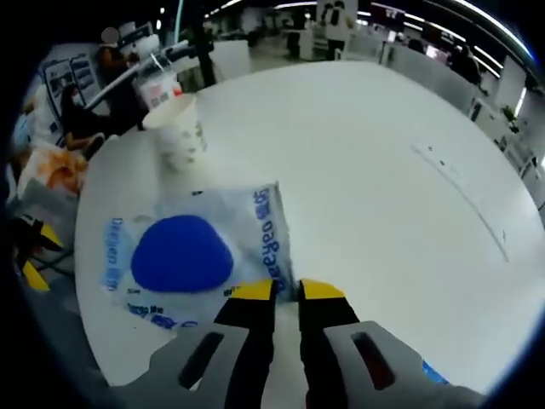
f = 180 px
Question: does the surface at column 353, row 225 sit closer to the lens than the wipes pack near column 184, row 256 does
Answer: No.

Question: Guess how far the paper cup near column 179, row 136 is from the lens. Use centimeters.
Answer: Approx. 15.7 cm.

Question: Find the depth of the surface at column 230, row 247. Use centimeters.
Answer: Approx. 13.9 cm.

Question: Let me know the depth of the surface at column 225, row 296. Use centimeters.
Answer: Approx. 12.0 cm.

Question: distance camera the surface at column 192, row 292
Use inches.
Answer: Approx. 4.6 in.

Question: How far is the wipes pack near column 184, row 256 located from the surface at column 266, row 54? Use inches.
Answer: Approx. 191.9 in.

